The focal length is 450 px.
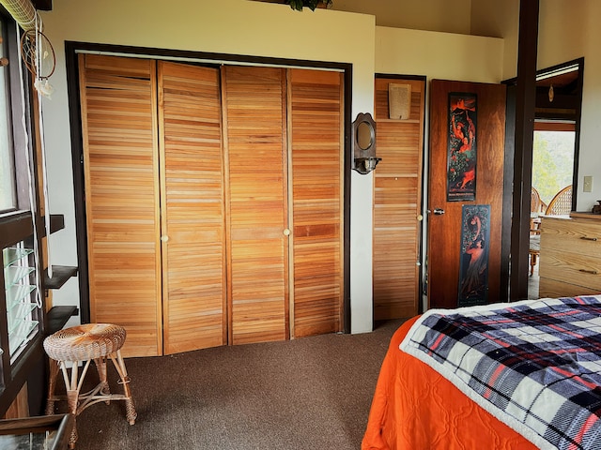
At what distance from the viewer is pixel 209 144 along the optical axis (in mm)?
2980

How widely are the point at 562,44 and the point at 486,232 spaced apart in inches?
60.8

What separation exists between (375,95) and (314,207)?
3.63ft

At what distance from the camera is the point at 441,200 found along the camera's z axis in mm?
3766

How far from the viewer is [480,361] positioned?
4.28 feet

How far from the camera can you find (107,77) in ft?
8.96

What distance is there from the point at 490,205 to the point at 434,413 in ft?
9.36

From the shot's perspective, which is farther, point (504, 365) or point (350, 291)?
point (350, 291)

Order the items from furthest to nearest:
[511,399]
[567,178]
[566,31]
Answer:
[567,178]
[566,31]
[511,399]

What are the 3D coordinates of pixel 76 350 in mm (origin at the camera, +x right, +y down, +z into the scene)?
(-935, 523, 1884)

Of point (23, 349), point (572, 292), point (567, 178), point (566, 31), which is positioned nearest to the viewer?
point (23, 349)

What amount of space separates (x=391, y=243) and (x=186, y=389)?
1.99 m

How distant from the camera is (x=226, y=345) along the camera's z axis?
10.3 feet

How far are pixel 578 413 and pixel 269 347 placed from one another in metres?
2.30

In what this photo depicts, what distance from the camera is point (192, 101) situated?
9.53 feet

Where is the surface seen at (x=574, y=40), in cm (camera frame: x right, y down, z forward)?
(194, -131, 320)

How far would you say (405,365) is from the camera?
5.22 feet

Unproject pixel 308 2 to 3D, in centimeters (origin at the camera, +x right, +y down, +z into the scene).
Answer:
(5, -149, 302)

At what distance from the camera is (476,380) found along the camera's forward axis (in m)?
1.27

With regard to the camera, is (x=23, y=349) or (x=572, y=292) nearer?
(x=23, y=349)

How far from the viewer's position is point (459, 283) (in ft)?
12.7

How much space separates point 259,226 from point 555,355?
2133 millimetres
